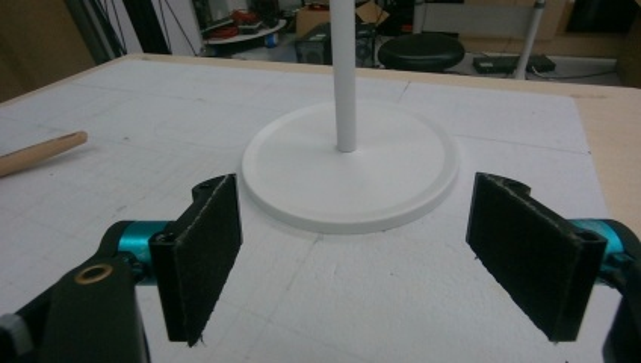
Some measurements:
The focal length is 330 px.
Depth-wise, how much farther is point (224, 124) than point (427, 327)? Tell me briefly. Answer: 22.0cm, approximately.
Range to point (242, 250)? Tell me briefly. Answer: Somewhere near 24.6cm.
Compute the depth of point (473, 67) in camera coordinates. Answer in a sentence. Answer: That's 207.2cm.
